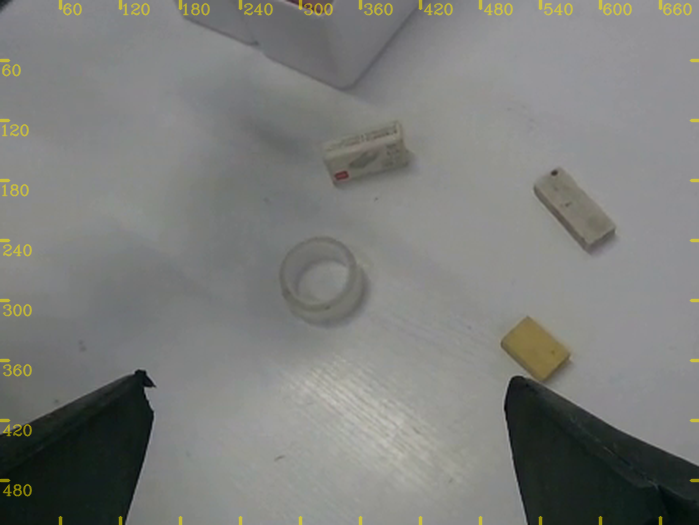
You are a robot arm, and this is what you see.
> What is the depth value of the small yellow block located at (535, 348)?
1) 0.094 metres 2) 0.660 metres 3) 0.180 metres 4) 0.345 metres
4
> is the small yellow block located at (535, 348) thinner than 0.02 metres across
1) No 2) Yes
1
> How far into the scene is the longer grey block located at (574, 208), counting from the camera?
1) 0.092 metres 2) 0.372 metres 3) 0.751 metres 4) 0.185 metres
2
